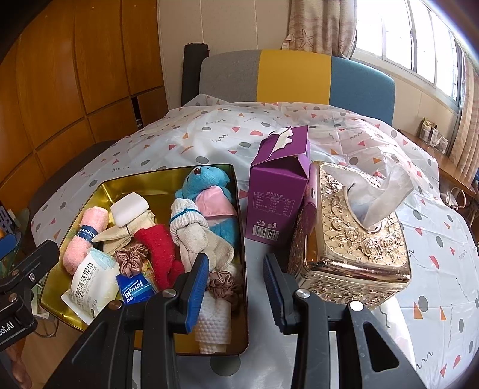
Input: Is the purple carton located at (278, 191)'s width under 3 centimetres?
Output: No.
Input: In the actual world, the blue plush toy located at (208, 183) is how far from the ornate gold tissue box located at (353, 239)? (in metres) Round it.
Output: 0.20
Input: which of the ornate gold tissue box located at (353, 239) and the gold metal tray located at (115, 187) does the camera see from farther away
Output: gold metal tray
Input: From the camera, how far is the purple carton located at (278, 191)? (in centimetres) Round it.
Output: 19
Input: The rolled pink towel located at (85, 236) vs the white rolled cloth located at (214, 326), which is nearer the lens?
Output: white rolled cloth
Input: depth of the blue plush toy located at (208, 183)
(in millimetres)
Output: 264
